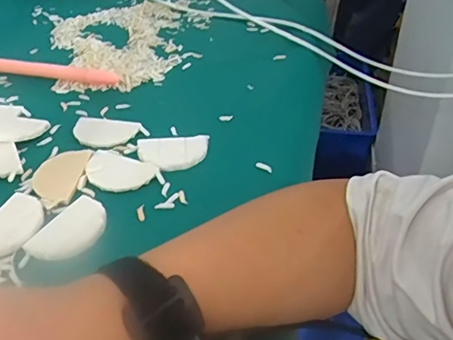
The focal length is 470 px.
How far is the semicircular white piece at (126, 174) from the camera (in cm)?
43.9
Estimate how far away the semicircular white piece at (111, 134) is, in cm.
49.0
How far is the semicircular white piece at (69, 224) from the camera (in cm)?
38.7
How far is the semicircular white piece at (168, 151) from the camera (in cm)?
45.8
